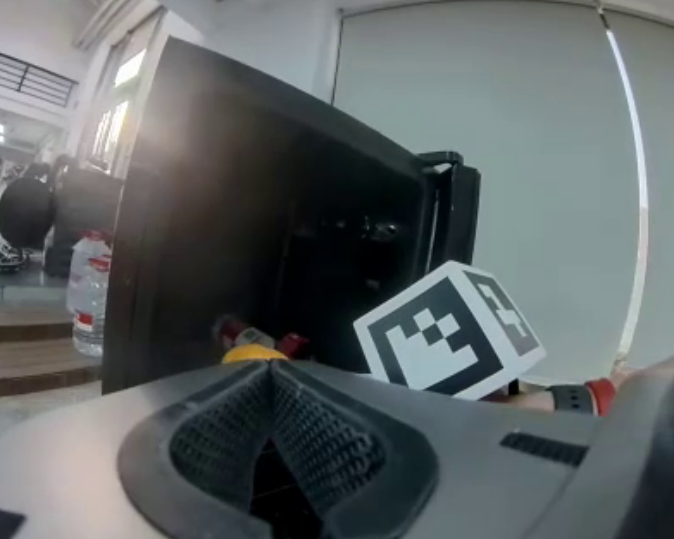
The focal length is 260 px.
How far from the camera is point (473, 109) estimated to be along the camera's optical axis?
1.330m

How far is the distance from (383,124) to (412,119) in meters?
0.181

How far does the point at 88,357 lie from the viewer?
0.989 metres

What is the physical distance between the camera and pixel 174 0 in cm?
122.3

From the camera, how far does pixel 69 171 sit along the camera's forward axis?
1.214 m

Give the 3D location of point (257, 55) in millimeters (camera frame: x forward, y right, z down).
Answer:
(1513, -517, -1617)

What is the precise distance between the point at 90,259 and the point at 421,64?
2.339 metres

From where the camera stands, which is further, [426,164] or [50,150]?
[50,150]

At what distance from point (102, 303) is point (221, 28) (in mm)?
2571

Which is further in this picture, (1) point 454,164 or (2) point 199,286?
(2) point 199,286

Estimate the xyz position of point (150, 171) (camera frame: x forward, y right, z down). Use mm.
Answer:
(146, -131, -70)

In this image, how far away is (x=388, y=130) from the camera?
1497 mm

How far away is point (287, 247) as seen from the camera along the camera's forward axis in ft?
1.969

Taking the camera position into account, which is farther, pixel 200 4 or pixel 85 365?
pixel 200 4

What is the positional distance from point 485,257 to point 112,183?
8.870 ft

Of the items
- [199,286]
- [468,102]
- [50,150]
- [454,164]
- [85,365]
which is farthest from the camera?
[50,150]

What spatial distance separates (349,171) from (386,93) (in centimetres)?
153.2

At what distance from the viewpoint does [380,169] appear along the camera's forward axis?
0.338m

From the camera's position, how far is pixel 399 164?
0.341 metres

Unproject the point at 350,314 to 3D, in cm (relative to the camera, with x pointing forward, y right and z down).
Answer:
(46.1, 2.5, 7.8)

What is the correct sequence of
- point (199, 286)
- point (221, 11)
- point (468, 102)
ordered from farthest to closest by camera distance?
point (221, 11) → point (468, 102) → point (199, 286)

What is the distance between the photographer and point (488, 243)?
4.459 ft

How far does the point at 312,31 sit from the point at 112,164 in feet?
10.786
